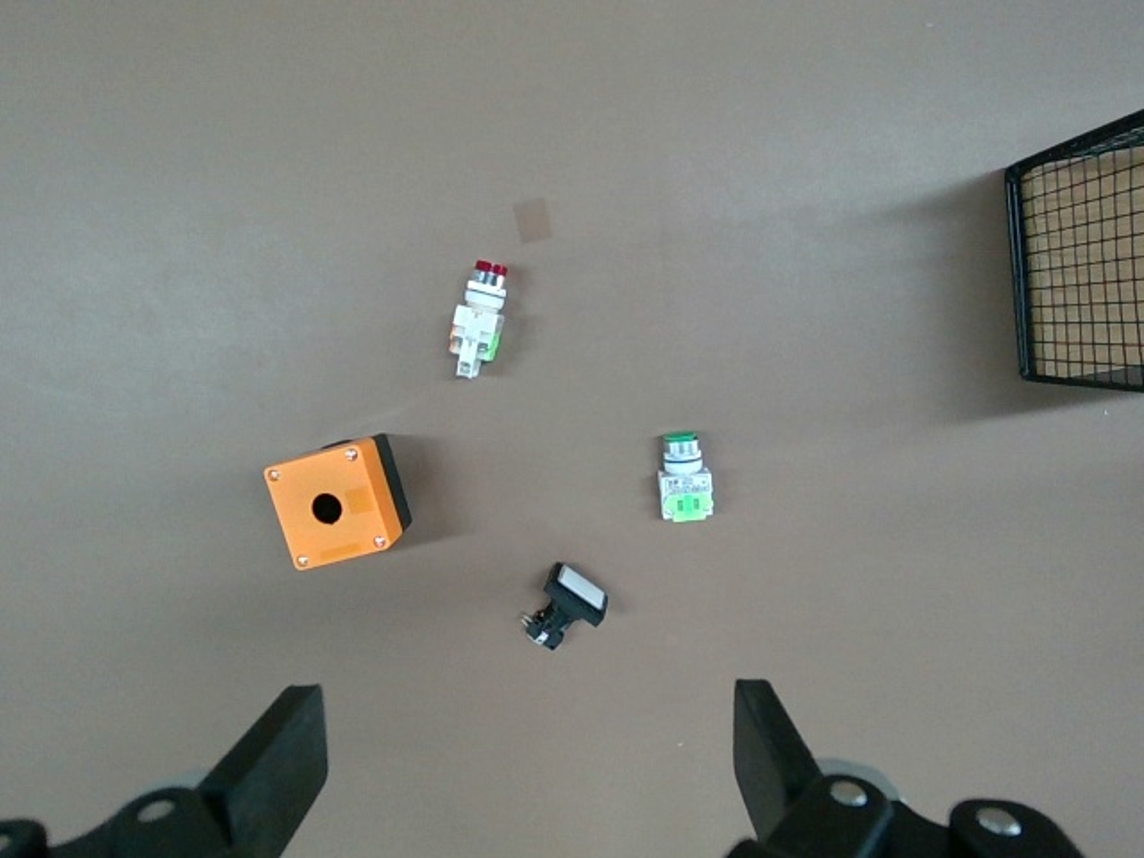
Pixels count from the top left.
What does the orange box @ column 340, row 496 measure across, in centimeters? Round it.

Roughly 9 cm.

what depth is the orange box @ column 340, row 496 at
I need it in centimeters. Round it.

The camera is 47 cm from the orange box @ column 340, row 496.

